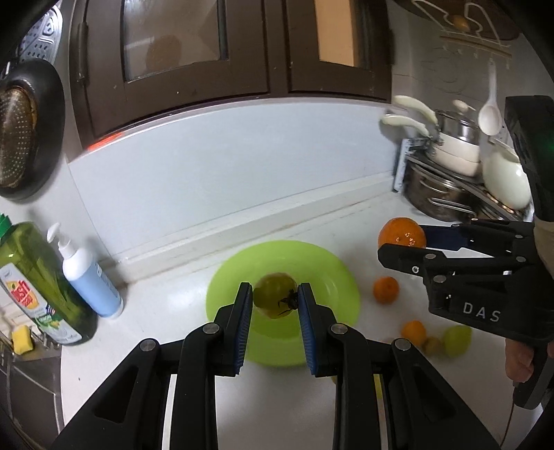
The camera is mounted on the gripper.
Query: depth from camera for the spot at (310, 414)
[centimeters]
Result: That's 17 centimeters.
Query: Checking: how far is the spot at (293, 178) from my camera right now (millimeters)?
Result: Roughly 402 millimeters from the viewpoint.
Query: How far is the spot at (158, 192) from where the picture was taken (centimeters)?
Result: It's 30 centimeters away.
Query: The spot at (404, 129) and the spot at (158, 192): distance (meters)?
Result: ~0.62 meters
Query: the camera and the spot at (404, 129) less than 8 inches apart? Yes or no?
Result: No
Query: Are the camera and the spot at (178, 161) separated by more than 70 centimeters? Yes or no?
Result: No
